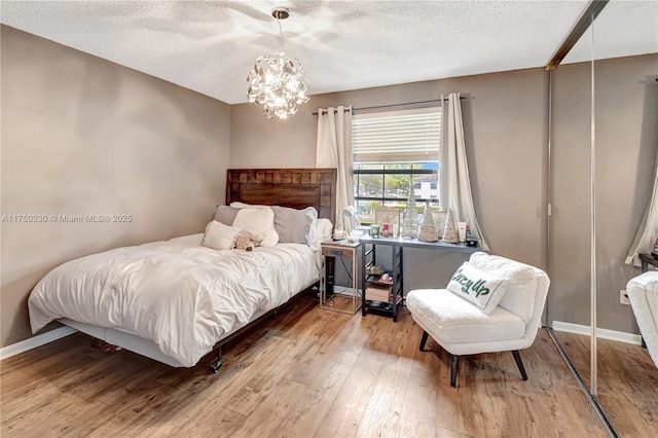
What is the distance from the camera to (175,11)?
6.81 feet

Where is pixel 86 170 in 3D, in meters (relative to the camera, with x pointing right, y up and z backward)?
(-2.24, 0.45, -2.80)

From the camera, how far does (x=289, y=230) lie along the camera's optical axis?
3377 millimetres

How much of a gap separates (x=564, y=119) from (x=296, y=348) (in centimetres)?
299

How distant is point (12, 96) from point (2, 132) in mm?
295

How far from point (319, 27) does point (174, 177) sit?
243cm

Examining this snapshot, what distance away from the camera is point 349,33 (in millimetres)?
2338

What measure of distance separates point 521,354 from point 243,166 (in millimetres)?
3880

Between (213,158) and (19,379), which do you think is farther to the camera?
(213,158)

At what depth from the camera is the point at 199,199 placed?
3.99 m

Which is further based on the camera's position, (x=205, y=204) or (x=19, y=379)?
(x=205, y=204)

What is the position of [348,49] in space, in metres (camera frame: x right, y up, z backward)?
(0.16, 1.46, -2.61)

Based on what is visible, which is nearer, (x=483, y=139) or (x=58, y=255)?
(x=58, y=255)

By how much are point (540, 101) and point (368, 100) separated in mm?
1721

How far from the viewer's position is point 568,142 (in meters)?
2.55

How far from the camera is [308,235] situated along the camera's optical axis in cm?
338

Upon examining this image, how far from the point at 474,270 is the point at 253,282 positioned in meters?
1.71

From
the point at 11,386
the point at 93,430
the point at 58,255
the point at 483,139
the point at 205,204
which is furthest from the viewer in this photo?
the point at 205,204

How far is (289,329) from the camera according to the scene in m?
2.85

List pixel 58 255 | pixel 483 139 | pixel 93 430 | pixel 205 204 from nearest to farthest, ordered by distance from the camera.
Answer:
1. pixel 93 430
2. pixel 58 255
3. pixel 483 139
4. pixel 205 204

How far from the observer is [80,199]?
2.77 m

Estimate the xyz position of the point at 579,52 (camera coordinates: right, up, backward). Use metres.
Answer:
(1.92, 1.27, -2.32)

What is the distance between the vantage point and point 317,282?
3617 millimetres
